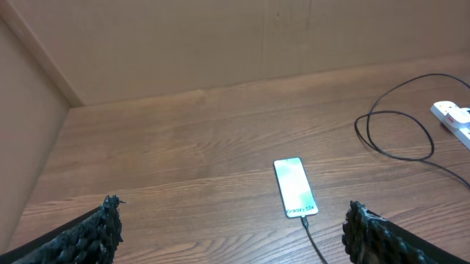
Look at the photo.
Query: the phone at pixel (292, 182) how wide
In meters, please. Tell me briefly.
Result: In reality, the phone at pixel (292, 182) is 0.072 m wide.
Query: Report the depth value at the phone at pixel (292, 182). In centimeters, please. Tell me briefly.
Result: In camera coordinates, the phone at pixel (292, 182) has a depth of 61.7 cm.
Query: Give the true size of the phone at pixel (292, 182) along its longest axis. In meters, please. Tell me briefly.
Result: Measured end to end, the phone at pixel (292, 182) is approximately 0.158 m.
